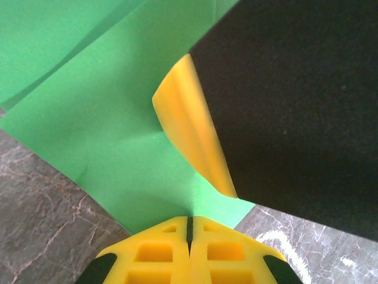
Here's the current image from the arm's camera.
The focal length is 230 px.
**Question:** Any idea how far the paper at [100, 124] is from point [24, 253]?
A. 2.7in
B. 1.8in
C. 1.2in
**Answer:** B. 1.8in

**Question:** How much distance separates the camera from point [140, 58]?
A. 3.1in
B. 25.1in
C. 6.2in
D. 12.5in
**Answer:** A. 3.1in

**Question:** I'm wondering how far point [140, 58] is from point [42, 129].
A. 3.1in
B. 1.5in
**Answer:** B. 1.5in

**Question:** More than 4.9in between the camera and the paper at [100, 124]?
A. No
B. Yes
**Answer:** A. No

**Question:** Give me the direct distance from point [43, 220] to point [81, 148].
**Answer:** 1.0in

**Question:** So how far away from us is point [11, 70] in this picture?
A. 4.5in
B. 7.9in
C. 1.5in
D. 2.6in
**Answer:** D. 2.6in

